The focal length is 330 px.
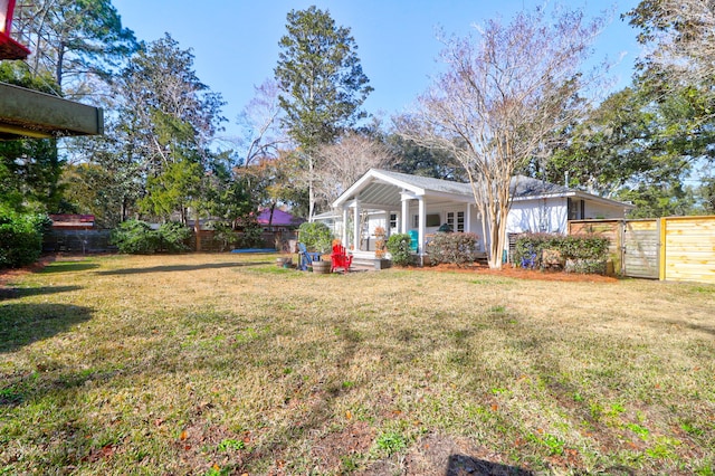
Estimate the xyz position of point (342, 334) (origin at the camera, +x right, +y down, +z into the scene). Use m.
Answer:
(-0.20, 1.28, 4.32)

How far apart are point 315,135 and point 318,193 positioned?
183 inches

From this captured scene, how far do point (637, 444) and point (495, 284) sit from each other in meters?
6.73

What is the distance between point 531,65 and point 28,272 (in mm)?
17068

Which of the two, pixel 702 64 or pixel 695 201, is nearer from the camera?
pixel 702 64

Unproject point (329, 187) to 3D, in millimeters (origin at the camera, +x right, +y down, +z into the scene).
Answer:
(-2195, -3917, 25234)

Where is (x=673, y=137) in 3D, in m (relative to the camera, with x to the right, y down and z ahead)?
(14.01, -4.44, 14.54)

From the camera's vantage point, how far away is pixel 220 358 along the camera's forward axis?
3.50 m

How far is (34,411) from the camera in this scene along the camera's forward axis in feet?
8.02

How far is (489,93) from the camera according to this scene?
1122cm

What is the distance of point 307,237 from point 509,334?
49.4ft

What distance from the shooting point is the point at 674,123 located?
1462cm

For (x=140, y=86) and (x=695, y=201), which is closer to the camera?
(x=140, y=86)

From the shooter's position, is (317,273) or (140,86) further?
(140,86)

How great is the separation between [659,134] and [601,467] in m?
18.2

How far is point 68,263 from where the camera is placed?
43.6ft

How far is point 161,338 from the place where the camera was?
409 cm

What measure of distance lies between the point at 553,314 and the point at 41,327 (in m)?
7.61

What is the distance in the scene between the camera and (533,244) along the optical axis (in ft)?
36.1

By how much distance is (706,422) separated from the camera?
7.82 feet

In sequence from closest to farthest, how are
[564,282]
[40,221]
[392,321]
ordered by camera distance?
[392,321] < [564,282] < [40,221]

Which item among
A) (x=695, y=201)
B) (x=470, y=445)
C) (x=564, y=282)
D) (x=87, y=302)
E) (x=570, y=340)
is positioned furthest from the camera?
(x=695, y=201)

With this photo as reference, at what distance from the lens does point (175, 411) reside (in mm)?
2480
